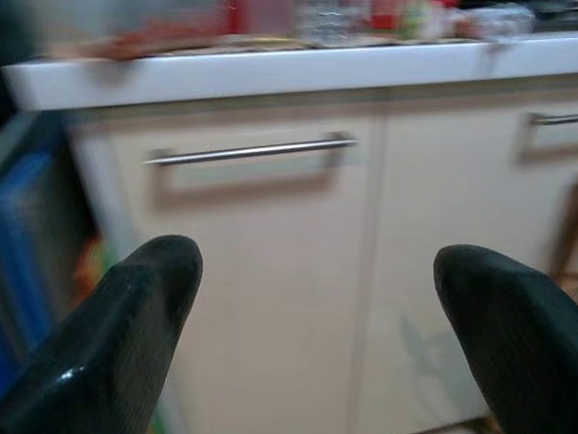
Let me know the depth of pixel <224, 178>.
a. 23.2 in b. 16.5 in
b
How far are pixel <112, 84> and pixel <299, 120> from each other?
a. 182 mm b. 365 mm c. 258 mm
a
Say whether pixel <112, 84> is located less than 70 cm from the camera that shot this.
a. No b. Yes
b
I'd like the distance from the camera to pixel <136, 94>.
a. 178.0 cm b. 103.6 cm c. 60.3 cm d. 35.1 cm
d
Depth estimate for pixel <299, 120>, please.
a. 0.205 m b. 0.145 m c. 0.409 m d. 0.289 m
c
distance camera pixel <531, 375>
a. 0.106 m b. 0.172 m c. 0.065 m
c
